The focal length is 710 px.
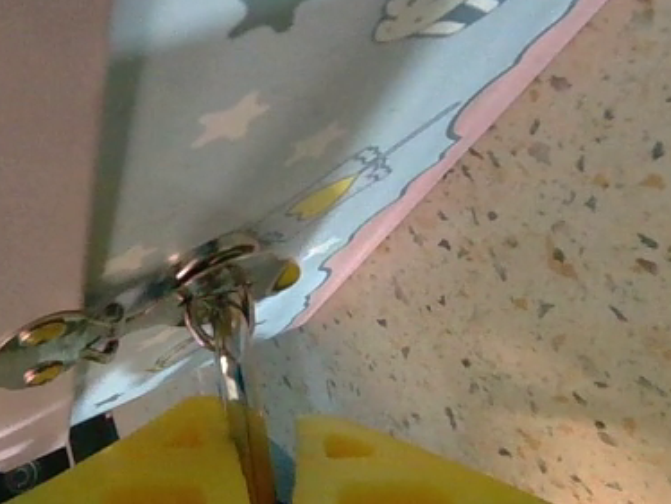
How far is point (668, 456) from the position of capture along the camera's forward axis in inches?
3.73

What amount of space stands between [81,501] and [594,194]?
0.068m

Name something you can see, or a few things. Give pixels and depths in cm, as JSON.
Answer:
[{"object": "speckled tabletop", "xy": [659, 217], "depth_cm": 8.3}]

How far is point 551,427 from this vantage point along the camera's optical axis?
0.111 m

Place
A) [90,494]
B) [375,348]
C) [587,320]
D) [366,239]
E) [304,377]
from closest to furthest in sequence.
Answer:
1. [90,494]
2. [587,320]
3. [366,239]
4. [375,348]
5. [304,377]

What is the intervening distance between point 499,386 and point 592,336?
0.080ft

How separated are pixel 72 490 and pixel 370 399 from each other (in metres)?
0.096

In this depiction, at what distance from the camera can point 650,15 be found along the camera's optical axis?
0.074m

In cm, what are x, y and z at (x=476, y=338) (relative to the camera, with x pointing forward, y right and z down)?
(11.9, 2.3, 1.4)

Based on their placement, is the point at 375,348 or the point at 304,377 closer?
the point at 375,348

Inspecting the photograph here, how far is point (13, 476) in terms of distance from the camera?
160 mm

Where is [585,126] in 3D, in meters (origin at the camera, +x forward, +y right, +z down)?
(0.086, 0.030, -0.015)

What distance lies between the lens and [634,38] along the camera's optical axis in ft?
0.252

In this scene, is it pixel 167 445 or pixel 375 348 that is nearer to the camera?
pixel 167 445

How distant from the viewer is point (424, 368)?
0.136 meters

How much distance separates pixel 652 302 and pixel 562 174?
0.018m

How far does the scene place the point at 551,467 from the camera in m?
0.115

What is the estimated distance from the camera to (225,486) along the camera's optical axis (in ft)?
0.233
